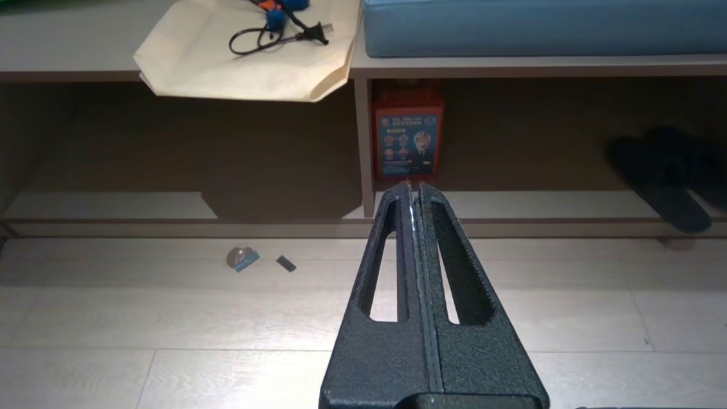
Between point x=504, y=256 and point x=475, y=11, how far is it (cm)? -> 51.4 centimetres
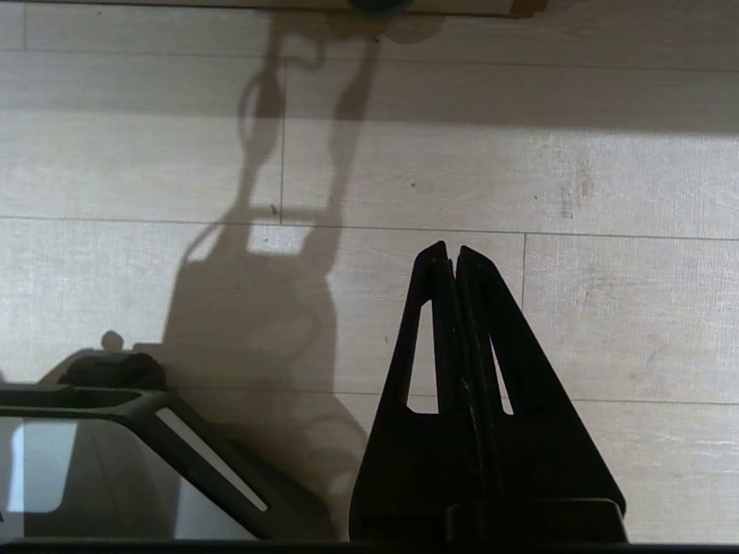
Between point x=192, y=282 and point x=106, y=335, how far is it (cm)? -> 12.3 centimetres
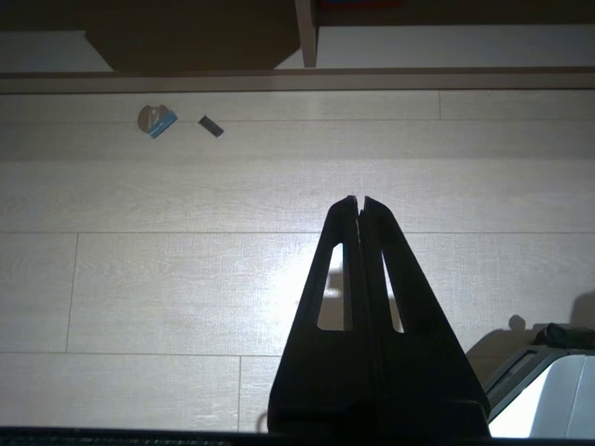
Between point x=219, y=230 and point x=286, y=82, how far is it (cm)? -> 27.5 centimetres
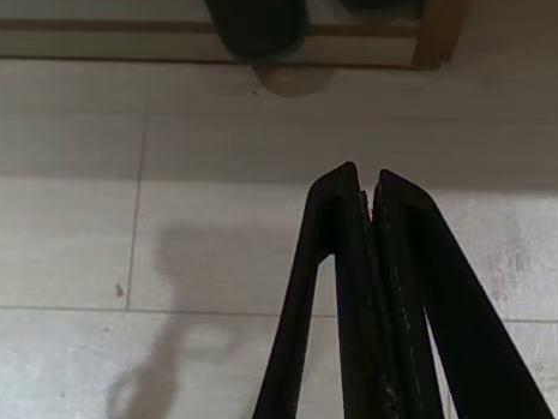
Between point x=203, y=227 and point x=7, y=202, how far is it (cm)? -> 18.8 centimetres
